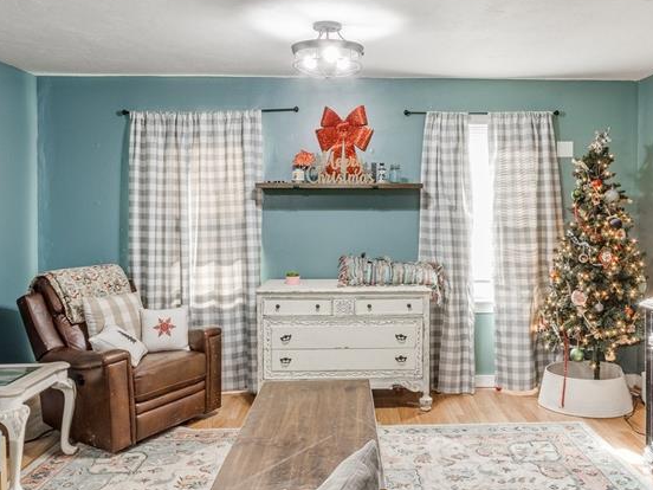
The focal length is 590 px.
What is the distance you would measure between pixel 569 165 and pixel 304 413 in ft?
10.4

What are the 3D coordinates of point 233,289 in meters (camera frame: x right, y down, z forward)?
(-0.72, 0.34, 4.80)

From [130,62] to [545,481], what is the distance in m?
3.87

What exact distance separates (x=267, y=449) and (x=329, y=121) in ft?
9.45

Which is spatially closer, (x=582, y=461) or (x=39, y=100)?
(x=582, y=461)

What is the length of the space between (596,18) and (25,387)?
356 centimetres

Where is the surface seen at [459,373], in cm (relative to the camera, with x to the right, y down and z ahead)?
(109, 102, 474)

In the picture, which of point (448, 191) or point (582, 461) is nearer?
point (582, 461)

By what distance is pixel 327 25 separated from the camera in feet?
10.6

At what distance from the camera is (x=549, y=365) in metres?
4.59

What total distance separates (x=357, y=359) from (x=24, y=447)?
2183mm

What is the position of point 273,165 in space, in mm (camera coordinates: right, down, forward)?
(-416, -665, 4841)

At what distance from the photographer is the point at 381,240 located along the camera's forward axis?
4852mm

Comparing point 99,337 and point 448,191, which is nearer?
point 99,337

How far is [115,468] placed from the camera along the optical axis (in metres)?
3.55

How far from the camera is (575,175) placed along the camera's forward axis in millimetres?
4253

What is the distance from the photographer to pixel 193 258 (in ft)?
15.9

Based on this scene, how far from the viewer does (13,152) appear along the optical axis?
14.9 feet

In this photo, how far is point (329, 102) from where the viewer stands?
15.6 ft

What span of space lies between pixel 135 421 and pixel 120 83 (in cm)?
265

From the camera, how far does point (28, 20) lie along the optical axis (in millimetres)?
3372
